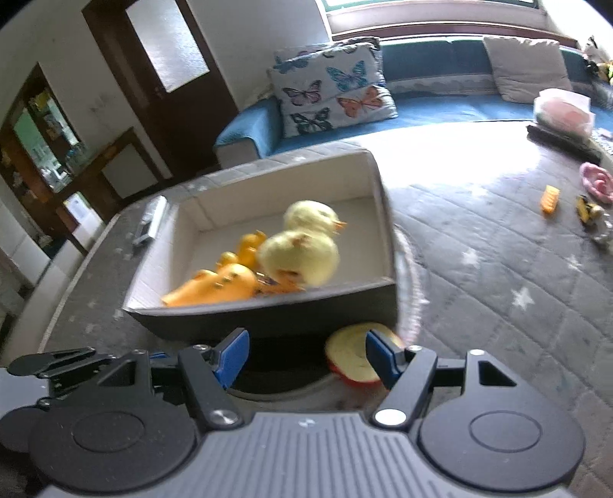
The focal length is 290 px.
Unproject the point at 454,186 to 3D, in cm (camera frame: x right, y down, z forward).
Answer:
(19.6, -10.4, 33.0)

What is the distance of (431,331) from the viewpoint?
0.223 meters

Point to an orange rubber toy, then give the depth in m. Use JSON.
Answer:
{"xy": [218, 285], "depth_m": 0.262}

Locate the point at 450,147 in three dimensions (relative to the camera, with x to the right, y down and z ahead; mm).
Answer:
(234, -191, 391)

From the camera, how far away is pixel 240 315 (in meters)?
0.228

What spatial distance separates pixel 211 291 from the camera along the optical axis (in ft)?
0.864

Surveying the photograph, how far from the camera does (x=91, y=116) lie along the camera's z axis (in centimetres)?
175.5

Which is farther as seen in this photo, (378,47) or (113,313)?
(378,47)

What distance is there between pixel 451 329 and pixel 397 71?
169.7cm

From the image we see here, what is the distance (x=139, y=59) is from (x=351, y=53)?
1782 millimetres

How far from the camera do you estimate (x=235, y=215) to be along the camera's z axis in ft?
1.293

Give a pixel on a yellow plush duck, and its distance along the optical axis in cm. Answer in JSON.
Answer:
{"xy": [303, 245], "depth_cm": 21.9}

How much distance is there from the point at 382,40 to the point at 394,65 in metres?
0.264

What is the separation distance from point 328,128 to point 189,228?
3.871 ft

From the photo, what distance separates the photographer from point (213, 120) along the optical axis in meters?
2.012

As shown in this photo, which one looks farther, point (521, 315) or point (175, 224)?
point (175, 224)

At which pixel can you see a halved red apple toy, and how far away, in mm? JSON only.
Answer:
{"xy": [351, 358], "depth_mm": 206}

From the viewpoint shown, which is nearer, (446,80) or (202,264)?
(202,264)

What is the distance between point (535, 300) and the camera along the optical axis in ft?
0.652

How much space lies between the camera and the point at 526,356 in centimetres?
17.4
